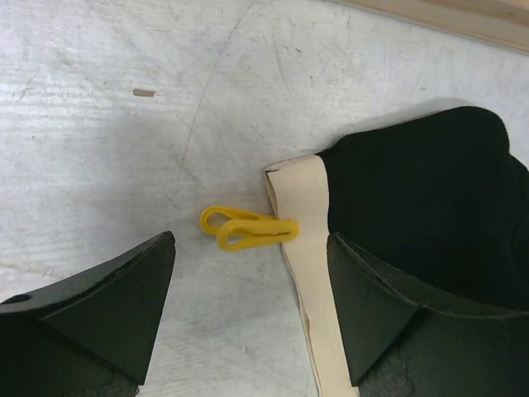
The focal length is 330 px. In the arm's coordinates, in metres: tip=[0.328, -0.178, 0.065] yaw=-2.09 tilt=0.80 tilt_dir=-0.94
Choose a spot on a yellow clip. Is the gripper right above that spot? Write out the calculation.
Yellow clip: at (259, 229)
Going straight down, the gripper lands at: (232, 225)
Gap right in the picture ~ 0.016 m
Gap up in the picture ~ -0.004 m
Picture right, in the arm's axes = (cos(yaw), sin(yaw)) = (cos(-2.09), sin(-2.09)) = (-0.496, -0.868)
Picture up, in the arm's axes = (-sin(yaw), cos(yaw)) = (0.868, -0.496)
Move = gap right * picture right + gap up * picture up = 0.016 * (-0.496, -0.868) + (-0.004) * (0.868, -0.496) = (-0.011, -0.012) m
Target = tip + move = (0.328, -0.178) + (-0.011, -0.012) = (0.317, -0.190) m
Distance to move = sqrt((-0.011)**2 + (-0.012)**2) = 0.016 m
Lined up (within 0.02 m)? 0.016 < 0.02, so yes
